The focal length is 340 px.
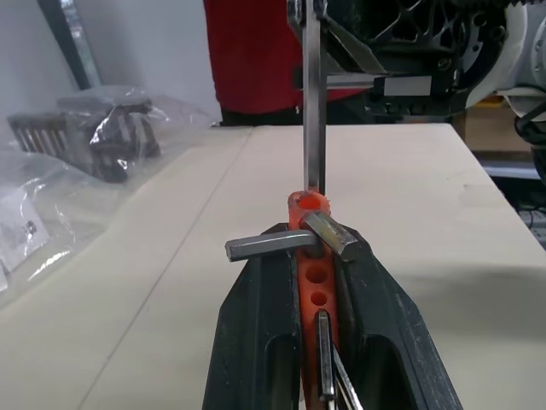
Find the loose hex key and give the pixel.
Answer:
(311, 102)

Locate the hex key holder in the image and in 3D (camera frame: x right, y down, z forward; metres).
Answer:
[311,256], at (0.009, 0.011, 0.077)

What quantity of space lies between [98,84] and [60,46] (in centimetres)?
13.1

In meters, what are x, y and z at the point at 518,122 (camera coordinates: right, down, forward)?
(0.174, -0.060, 0.234)

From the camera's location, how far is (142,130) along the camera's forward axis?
548 mm

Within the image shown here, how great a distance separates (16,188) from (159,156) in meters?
0.237

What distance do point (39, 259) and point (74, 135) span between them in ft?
0.673

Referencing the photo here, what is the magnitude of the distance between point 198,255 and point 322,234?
0.305 metres

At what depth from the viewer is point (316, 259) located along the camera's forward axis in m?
0.077

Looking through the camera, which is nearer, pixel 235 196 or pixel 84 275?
pixel 84 275

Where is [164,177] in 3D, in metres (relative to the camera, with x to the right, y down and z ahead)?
(-0.171, -0.048, 0.534)

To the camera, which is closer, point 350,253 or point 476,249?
point 350,253

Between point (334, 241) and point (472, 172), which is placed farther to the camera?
point (472, 172)

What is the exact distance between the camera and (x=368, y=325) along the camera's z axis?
5.9 cm

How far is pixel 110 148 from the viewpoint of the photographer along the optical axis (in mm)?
481

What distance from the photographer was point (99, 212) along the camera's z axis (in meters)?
0.439

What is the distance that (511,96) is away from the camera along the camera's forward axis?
21.8cm

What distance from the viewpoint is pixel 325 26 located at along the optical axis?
0.087 metres

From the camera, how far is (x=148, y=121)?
564mm
